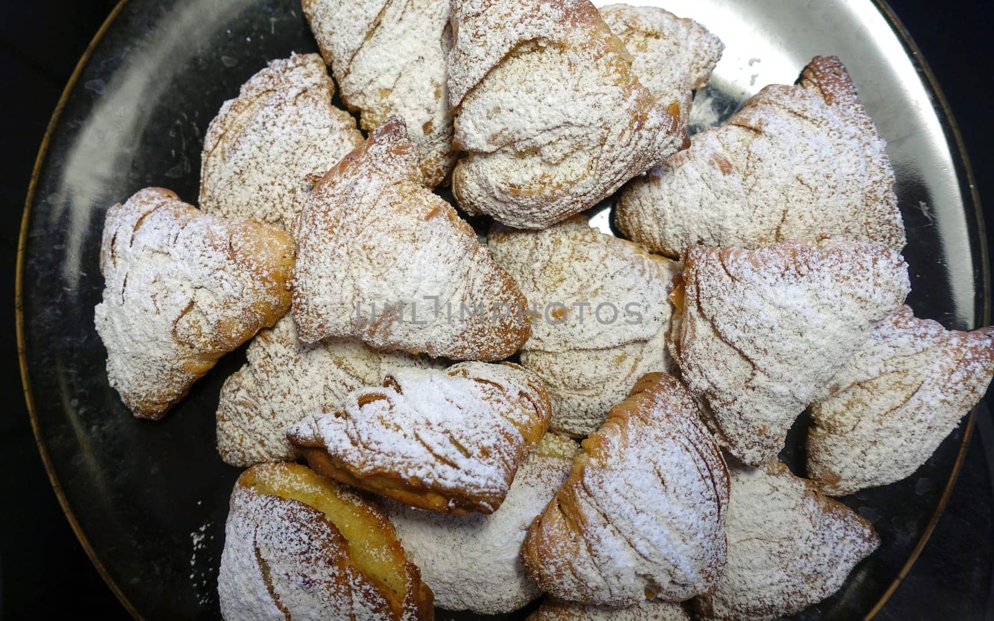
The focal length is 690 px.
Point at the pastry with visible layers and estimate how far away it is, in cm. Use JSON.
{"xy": [773, 174], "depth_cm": 23.2}
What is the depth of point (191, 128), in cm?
25.1
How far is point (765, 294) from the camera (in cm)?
21.1
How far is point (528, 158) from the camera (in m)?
0.218
